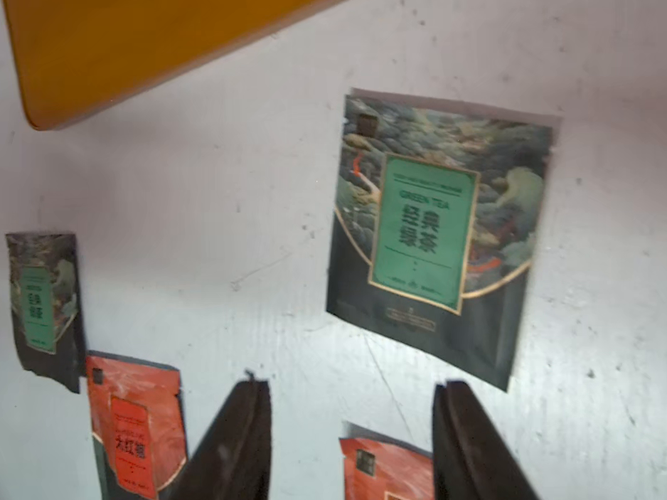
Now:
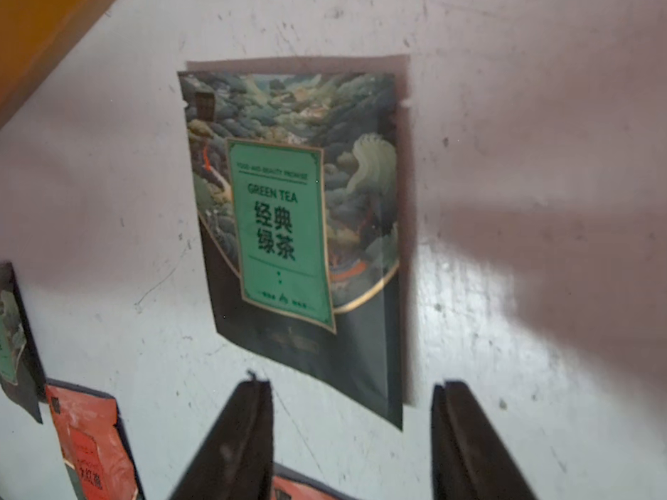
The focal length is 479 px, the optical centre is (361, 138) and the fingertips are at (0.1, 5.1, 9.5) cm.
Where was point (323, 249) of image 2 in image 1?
[464, 247]
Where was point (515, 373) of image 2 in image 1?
[605, 350]
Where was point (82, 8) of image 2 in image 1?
[257, 29]
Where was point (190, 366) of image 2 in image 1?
[284, 341]
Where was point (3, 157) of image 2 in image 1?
[94, 135]
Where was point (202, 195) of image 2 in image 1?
[343, 195]
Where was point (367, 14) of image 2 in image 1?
[530, 83]
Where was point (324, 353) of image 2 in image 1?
[441, 331]
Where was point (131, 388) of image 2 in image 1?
[204, 360]
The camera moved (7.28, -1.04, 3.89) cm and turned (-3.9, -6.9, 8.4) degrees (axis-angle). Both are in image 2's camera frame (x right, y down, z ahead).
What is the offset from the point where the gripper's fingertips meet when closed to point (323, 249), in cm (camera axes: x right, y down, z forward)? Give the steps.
In image 1: (464, 247)
Lens distortion: small
Corrected for the turn = (464, 247) rotated by (3.9, 6.9, -8.4) degrees = (537, 196)
Disparity in x = 537 - 323 = 214 px
Pixels from centre = 537 - 361 = 176 px
Depth = (focal length * move right - pixels from centre * move ahead) / disparity = (479 * 7.28 - 176 * 3.89) / 214 = (3487.12 - 684.64) / 214 = 2802.48 / 214 = 13.1 cm
Right of the camera: about -1.0 cm
Down from the camera: about 2.8 cm
From the fingertips = (right, down, depth) - fingertips = (-1.0, 2.8, 13.1) - (0.1, 5.1, 9.5) = (-1.1, -2.3, 3.6) cm
Between the fingers? no
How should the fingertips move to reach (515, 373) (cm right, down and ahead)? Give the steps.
In image 1: (605, 350)
Lens distortion: small
Corrected for the turn = (605, 350) rotated by (3.9, 6.9, -8.4) degrees = (703, 283)
Disparity in x = 703 - 515 = 188 px
Pixels from centre = 703 - 361 = 342 px
Depth = (focal length * move right - pixels from centre * move ahead) / disparity = (479 * 7.28 - 342 * 3.89) / 188 = (3487.12 - 1330.38) / 188 = 2156.74 / 188 = 11.5 cm
Right of the camera: about 3.7 cm
Down from the camera: about 5.3 cm
From the fingertips = (right, down, depth) - fingertips = (3.7, 5.3, 11.5) - (0.1, 5.1, 9.5) = (3.6, 0.2, 2.0) cm
Between the fingers? no
